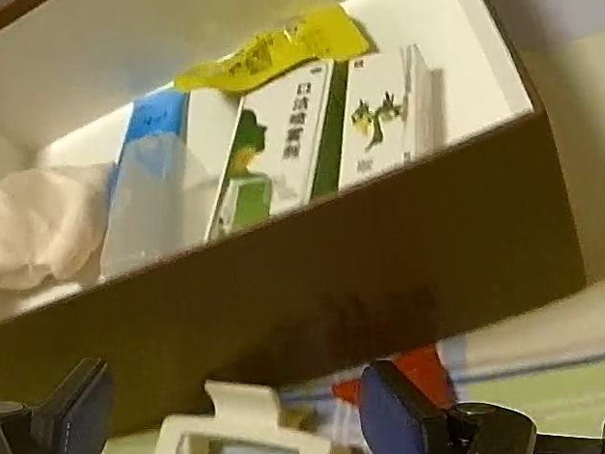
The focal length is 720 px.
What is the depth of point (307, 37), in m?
0.417
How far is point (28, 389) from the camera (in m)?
0.316
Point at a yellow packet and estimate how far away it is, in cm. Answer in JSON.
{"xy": [325, 33], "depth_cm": 41.6}
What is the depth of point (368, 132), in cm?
35.4
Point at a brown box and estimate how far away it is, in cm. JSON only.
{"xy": [459, 238], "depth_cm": 24.3}
